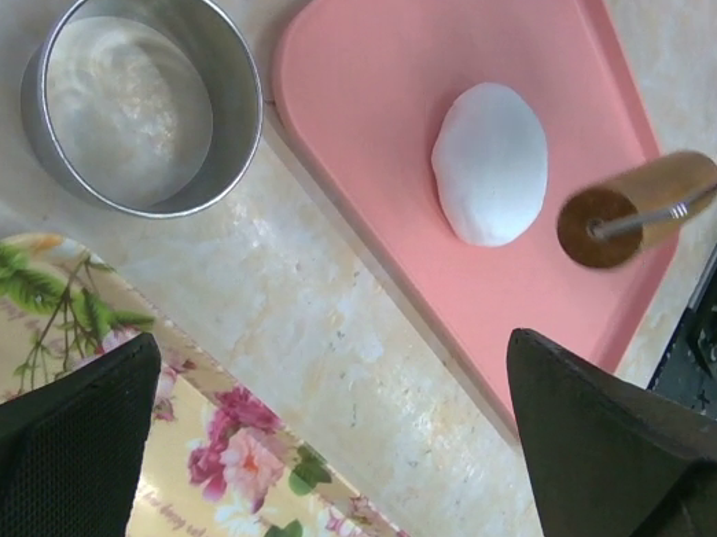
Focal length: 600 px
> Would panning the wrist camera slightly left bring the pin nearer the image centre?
no
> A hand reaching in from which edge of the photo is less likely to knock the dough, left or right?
left
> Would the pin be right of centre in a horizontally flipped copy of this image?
no
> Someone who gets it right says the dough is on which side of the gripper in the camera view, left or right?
right
